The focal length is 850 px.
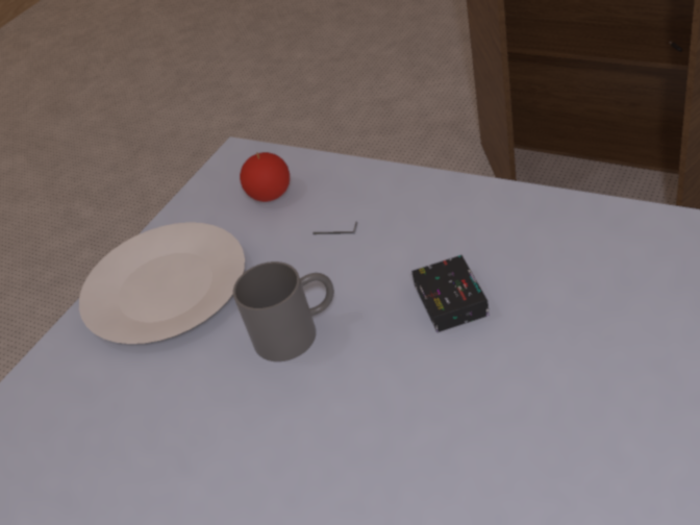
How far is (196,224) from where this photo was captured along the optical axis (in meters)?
1.232

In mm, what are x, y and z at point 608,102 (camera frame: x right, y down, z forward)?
(733, -452, 2398)

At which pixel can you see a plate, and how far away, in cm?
(161, 282), 117.3 cm

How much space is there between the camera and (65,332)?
1.141m

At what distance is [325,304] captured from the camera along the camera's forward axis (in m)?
1.046

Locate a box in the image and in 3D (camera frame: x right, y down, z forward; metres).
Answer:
(450,293), at (0.121, 0.037, 1.020)

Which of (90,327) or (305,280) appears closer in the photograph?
(305,280)

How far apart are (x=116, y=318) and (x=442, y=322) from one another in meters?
0.441

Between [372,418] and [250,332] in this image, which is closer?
[372,418]

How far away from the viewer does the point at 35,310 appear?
2340 mm

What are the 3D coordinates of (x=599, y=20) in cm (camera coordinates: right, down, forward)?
(66.1, -64.1, 224.4)

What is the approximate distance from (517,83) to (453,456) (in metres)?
1.824

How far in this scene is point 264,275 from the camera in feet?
3.400

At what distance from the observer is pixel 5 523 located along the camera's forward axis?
931 mm

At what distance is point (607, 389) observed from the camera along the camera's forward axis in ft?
2.990

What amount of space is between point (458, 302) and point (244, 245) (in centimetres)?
35.1

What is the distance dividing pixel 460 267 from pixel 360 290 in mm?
135

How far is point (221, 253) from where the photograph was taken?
1.184 m

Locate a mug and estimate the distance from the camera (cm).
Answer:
(283, 320), 98.5 cm

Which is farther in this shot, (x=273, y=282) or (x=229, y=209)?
(x=229, y=209)
